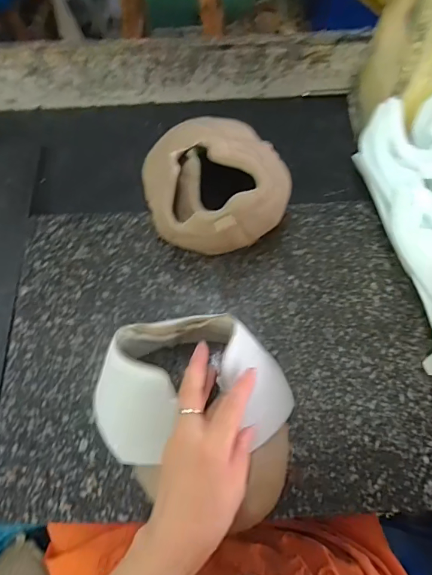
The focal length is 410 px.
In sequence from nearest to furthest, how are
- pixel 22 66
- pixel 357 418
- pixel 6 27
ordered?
pixel 357 418 < pixel 22 66 < pixel 6 27

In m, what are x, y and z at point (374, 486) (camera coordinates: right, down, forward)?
(0.154, 0.192, 0.396)

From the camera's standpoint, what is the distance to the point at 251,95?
0.593 m

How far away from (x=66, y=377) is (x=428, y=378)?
15.26 inches

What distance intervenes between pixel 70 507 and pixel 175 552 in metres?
0.152

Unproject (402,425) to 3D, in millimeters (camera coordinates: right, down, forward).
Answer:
(189, 140, 415)

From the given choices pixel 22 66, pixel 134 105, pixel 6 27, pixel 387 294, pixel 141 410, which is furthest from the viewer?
pixel 6 27

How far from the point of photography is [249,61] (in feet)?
1.789

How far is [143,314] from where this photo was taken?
47.0cm

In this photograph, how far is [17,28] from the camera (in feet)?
4.032

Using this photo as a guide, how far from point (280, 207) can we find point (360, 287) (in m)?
0.134

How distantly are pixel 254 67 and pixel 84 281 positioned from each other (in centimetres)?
36.5

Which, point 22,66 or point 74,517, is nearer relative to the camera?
point 74,517

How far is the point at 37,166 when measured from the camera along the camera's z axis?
0.552 meters

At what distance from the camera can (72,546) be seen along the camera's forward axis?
0.543 m

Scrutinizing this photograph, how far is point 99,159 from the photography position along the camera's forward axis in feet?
1.918

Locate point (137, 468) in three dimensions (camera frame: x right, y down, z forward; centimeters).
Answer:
(-7.7, 17.9, 40.4)

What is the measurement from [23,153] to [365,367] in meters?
0.518

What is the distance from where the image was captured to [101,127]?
58.8 cm

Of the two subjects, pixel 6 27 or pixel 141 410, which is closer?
pixel 141 410

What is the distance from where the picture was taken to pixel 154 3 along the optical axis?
145.7 centimetres

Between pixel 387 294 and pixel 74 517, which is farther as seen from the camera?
pixel 387 294

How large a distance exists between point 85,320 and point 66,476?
162mm
